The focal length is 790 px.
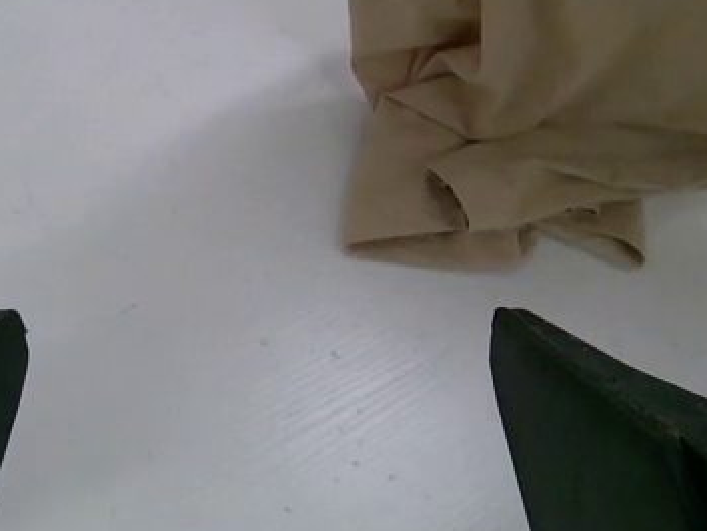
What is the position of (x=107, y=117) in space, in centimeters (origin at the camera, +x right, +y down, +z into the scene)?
(-16.4, -9.9, 50.7)

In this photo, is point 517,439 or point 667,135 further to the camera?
point 667,135

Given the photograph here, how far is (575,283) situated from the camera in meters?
0.480

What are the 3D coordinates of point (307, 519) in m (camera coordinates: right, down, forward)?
(-0.025, 0.134, 0.416)

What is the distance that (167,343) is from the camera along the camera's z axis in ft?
1.472

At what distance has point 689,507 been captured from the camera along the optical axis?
0.082m

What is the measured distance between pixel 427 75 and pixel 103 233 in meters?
0.226

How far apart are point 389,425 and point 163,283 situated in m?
0.156

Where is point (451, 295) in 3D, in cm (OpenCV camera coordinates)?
(5.7, 1.8, 47.1)

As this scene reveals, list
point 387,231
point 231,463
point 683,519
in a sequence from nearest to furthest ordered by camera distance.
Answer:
point 683,519 → point 231,463 → point 387,231

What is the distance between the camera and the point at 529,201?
1.522 feet

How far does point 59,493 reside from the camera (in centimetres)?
41.2

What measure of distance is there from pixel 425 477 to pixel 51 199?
0.282 m

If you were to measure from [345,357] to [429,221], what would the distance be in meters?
0.095

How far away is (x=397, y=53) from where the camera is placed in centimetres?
48.6

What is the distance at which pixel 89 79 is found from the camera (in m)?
0.518

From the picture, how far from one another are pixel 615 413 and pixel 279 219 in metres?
0.398

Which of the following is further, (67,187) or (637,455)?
(67,187)

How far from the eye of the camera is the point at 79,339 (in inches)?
17.54

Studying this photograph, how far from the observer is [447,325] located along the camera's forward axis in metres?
0.465

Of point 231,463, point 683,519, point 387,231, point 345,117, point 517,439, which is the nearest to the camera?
point 683,519

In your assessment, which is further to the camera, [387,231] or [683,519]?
[387,231]

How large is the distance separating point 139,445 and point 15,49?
0.295 metres
